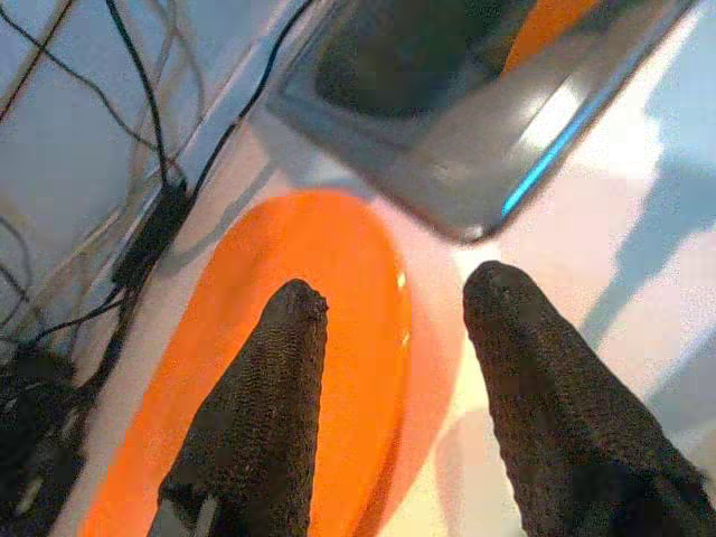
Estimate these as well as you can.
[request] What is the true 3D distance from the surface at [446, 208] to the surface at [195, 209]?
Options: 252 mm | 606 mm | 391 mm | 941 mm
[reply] 391 mm
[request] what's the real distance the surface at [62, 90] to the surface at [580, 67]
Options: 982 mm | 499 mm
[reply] 499 mm
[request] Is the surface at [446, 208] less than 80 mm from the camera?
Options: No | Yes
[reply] No
